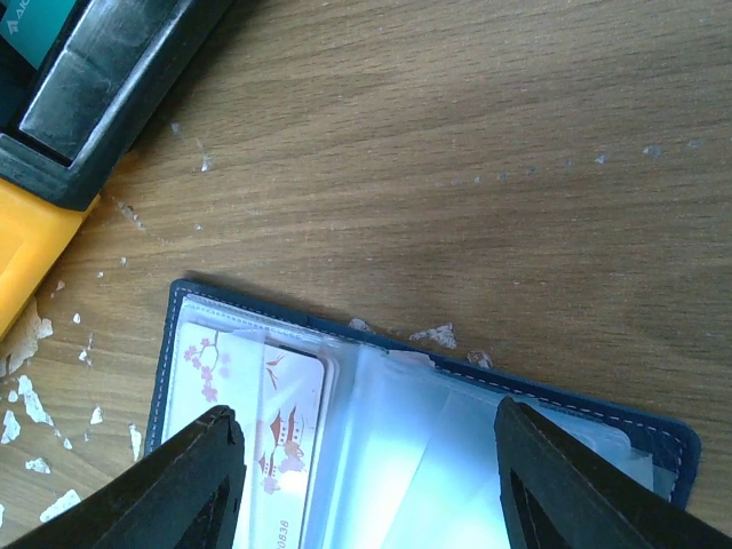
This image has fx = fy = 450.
**Question:** If only the left half of the picture were blacked out, would the teal card at (31,23) be mostly blacked out too?
**Answer:** yes

**Question:** Should someone push the teal card at (31,23) leftward, as the camera sees it, to bring it within the gripper's reach?
**Answer:** no

